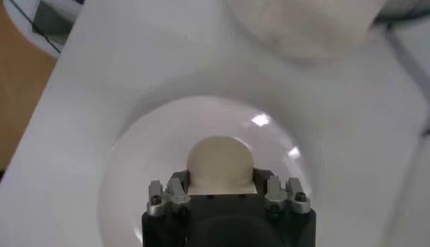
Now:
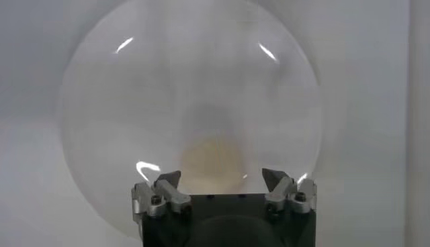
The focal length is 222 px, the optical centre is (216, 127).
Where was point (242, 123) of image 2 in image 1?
hidden
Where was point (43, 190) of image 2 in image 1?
[65, 208]
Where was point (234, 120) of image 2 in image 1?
hidden
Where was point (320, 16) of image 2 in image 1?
[334, 154]
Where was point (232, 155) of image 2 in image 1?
hidden
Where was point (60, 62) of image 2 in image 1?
[121, 114]
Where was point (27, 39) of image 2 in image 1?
[105, 88]
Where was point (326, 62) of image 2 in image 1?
[326, 191]
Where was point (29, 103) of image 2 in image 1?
[85, 137]
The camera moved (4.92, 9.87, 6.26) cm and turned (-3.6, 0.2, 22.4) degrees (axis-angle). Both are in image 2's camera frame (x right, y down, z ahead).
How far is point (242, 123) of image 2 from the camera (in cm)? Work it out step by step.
Match in image 1: hidden, so can't triangulate
Estimated depth ≈ 29.6 cm
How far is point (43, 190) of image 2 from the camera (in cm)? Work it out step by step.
Match in image 1: (65, 208)
Lens distortion: small
Corrected for the turn = (65, 208) rotated by (3.6, -0.2, -22.4) degrees = (107, 243)
Disparity in x = 107 − 43 = 64 px
Pixels from centre = 107 − 216 = -109 px
Depth = (focal length × move right − pixels from centre × move ahead) / disparity = (222 × 4.92 − (-109) × 6.26) / 64 = (1092.24 − (-682.34)) / 64 = 1774.58 / 64 = 27.7 cm
